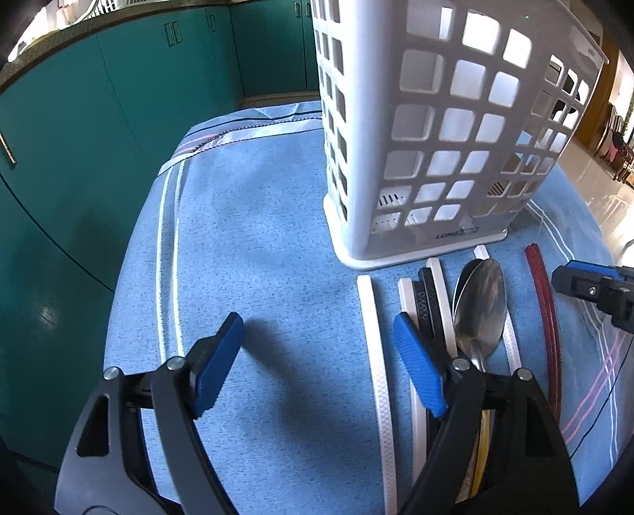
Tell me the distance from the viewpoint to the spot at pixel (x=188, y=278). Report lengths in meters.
Somewhere near 0.137 meters.
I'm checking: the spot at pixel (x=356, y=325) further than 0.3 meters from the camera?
no
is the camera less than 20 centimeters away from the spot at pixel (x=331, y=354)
yes
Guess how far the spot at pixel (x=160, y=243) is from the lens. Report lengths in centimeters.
I'd say 15.1 centimeters.
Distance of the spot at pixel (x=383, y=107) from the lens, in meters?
The depth is 0.060 meters.
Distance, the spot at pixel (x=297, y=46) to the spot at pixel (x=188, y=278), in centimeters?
The distance is about 158.4 centimeters.
